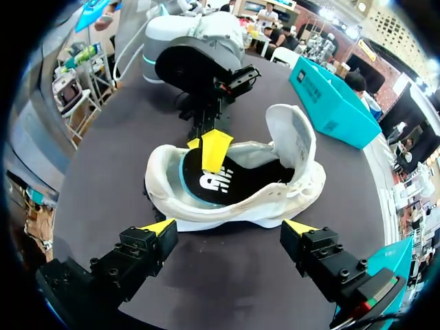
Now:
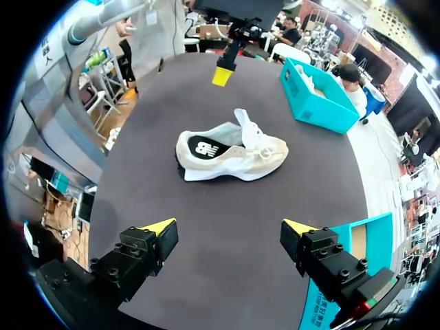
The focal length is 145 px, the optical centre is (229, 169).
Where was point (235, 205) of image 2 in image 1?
[253, 266]
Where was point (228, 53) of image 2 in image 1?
moved
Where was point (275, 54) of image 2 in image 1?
[275, 59]
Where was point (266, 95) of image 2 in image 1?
[279, 98]
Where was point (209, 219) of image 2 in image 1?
[213, 290]
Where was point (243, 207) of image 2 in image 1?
[265, 268]
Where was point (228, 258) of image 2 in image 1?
out of view
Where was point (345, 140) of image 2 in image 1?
[363, 156]
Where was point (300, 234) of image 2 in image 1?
on the gripper
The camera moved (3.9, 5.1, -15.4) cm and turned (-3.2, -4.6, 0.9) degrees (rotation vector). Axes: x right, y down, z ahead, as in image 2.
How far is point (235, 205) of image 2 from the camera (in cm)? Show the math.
Same point in image 1: (253, 266)
Lens distortion: too large to triangulate
Depth by eye ≈ 34.2 cm
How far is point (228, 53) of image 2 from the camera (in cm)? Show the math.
Same point in image 1: it moved, so can't triangulate
Depth by eye ≈ 15.9 cm
